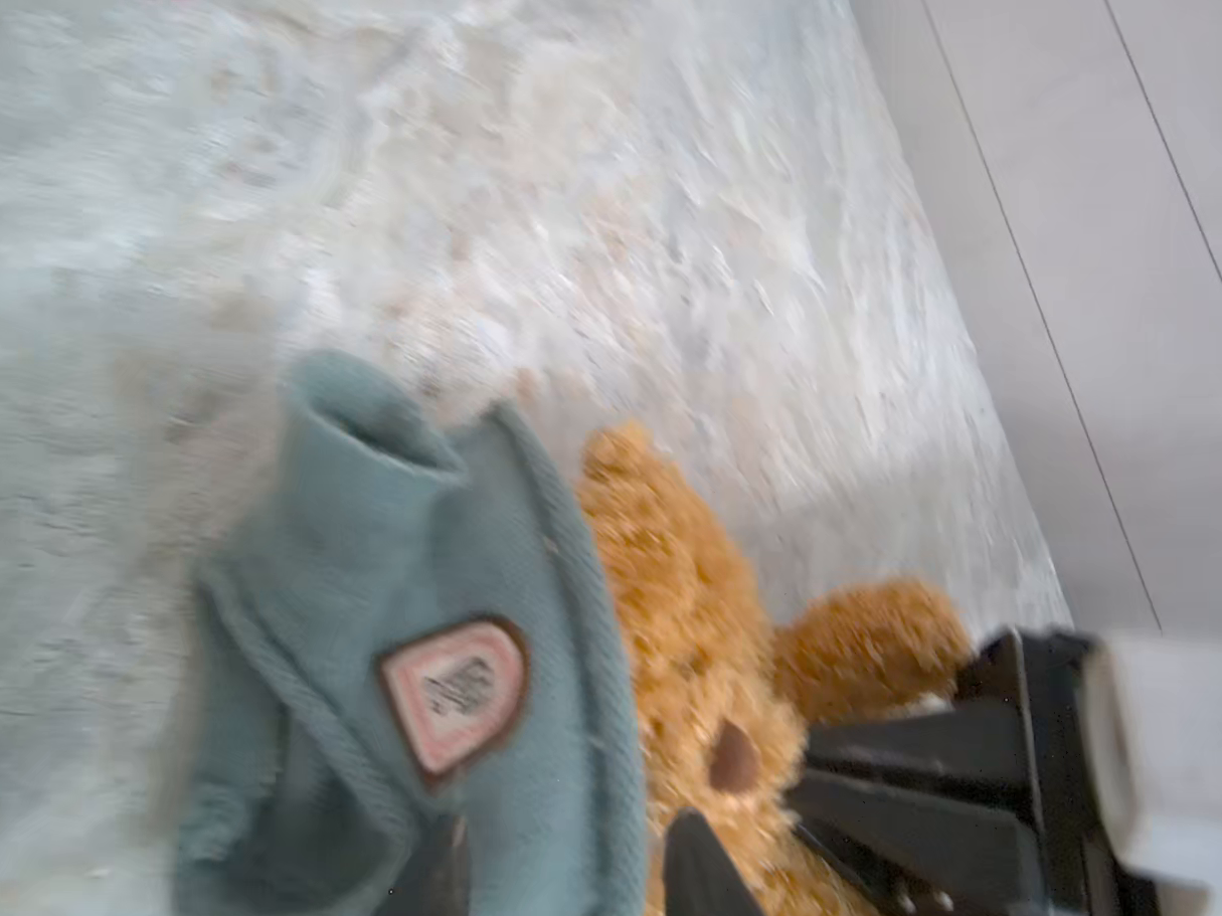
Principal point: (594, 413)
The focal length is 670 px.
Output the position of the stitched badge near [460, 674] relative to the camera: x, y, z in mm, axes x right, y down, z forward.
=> (-25, 48, 161)
